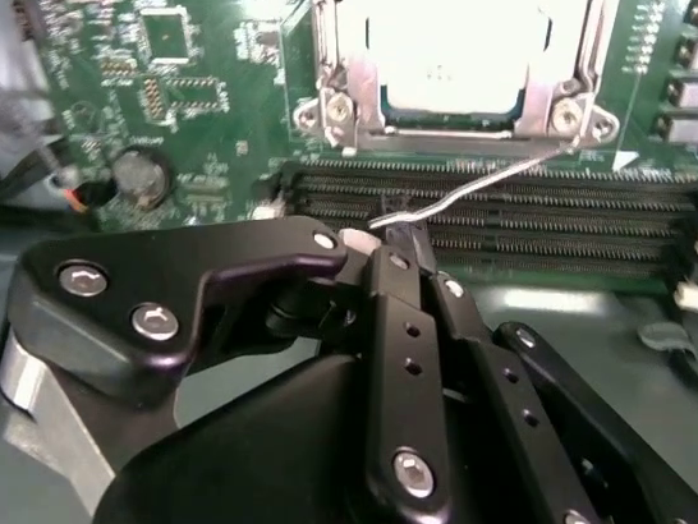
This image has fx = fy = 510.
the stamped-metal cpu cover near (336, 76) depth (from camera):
15.4 cm
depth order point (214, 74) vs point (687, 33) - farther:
point (214, 74)
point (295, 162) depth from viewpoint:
18.0 cm
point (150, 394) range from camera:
7.0 cm
